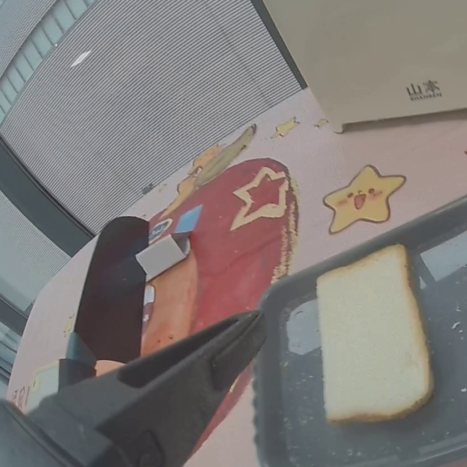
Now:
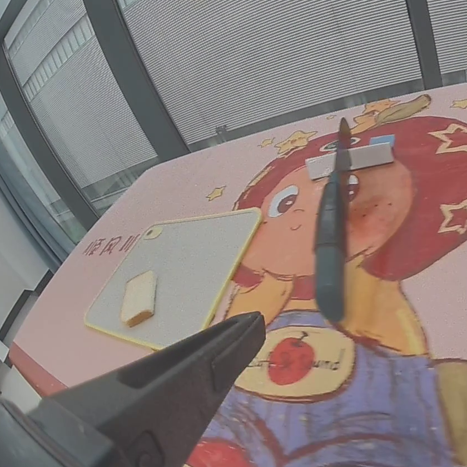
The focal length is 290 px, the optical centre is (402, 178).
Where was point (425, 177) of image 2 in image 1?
[210, 279]
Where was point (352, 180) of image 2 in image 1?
[150, 296]
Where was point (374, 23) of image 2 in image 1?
[229, 43]
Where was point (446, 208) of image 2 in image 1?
hidden
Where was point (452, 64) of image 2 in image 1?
hidden
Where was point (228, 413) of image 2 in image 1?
out of view
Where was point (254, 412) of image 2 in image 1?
out of view
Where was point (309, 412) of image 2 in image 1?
out of view
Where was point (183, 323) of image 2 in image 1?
out of view
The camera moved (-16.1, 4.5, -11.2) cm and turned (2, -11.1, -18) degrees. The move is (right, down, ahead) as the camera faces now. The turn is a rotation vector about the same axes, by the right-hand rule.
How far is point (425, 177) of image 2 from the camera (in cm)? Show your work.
In image 1: (210, 279)
Lens distortion: too large to triangulate
Depth ≈ 33.8 cm
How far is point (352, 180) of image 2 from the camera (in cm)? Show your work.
In image 1: (150, 296)
Lens distortion: too large to triangulate
Depth ≈ 36.9 cm
